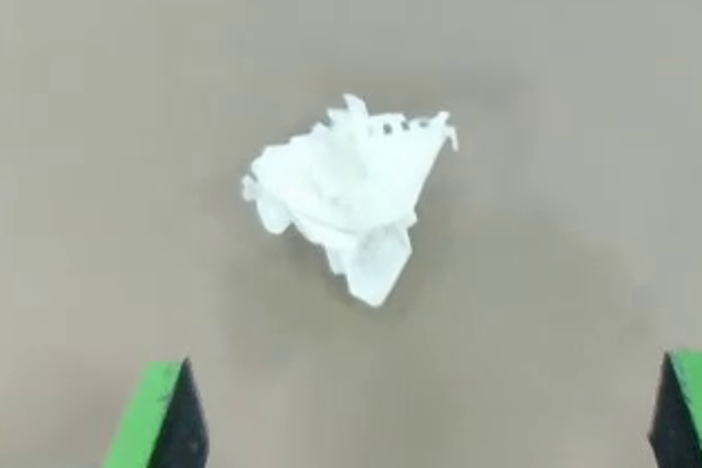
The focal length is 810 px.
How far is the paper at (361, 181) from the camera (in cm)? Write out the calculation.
Actual size: about 5.5 cm
Endpoints: (290, 139), (415, 213)
Size in the image = sqrt((415 - 290)^2 + (213 - 139)^2) = 145 px
Depth = focal length * actual size / size in the image = 810 * 5.5 / 145 = 30.7 cm
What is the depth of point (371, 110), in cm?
32.7
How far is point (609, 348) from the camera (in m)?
0.32
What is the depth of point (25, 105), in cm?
32.1
